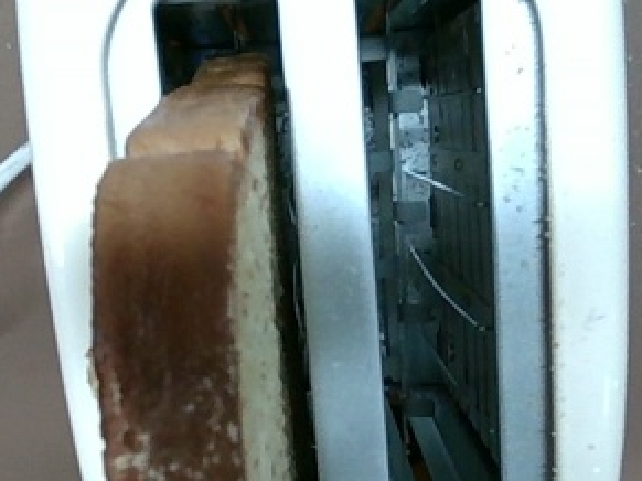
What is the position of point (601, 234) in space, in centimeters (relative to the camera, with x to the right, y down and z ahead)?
(5.9, -0.1, 18.5)

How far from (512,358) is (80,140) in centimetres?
10.4

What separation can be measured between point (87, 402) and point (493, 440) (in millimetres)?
95

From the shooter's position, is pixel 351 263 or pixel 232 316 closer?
pixel 232 316

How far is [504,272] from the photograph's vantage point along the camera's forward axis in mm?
187

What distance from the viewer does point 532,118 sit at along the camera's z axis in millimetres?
182

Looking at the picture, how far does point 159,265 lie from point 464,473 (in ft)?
0.456

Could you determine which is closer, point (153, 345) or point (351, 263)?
point (153, 345)

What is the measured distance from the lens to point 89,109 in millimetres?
177

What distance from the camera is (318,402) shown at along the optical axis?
0.192 meters

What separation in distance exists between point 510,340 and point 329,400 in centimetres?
4.2

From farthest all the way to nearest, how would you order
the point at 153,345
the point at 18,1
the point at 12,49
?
the point at 12,49
the point at 18,1
the point at 153,345

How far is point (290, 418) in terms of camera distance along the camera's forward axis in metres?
0.181

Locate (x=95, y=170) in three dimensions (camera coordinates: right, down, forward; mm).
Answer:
(-48, -15, 179)

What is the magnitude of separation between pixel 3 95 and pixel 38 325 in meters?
0.094

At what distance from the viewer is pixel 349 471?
194 mm

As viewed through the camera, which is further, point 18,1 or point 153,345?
point 18,1

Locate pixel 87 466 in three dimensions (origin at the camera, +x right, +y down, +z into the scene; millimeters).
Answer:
(-55, 53, 194)

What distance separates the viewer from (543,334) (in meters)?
0.189

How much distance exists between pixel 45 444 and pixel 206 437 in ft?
0.894

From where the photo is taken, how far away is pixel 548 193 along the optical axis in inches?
7.17

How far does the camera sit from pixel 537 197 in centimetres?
18.4

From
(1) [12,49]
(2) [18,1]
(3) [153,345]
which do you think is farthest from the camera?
(1) [12,49]
